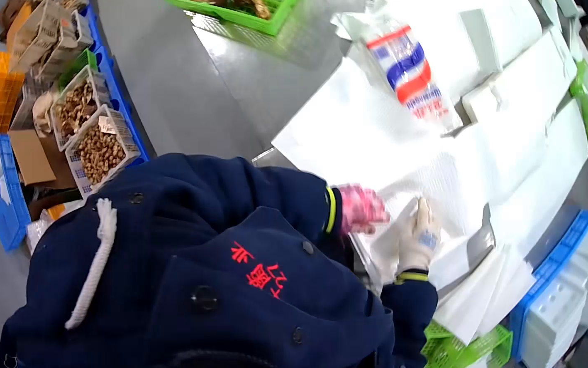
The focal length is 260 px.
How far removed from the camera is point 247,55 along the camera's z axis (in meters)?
0.535

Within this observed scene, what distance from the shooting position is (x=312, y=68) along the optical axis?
0.535m

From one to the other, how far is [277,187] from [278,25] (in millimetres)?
383

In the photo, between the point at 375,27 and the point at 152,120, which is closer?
the point at 375,27

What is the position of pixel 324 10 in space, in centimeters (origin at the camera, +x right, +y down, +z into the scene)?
(8.2, -41.9, 51.2)

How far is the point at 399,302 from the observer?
0.408 metres

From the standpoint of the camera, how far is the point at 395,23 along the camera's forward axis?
1.423ft

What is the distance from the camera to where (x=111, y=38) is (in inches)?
52.96

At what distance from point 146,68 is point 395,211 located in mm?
1652

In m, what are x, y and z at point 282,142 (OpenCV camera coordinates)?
(-0.025, -0.092, 0.562)

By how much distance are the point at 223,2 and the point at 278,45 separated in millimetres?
179

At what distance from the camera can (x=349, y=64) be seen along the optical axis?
0.524 metres

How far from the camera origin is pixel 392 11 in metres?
0.453

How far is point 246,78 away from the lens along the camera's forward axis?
21.40 inches

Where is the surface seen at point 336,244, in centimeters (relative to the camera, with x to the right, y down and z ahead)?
(10.0, 13.9, 57.6)

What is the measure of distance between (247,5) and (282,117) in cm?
29.8

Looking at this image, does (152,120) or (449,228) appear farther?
(152,120)

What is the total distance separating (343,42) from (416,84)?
19.7 centimetres

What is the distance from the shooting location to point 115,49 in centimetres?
135.8

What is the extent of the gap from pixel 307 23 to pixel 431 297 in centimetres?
64.2
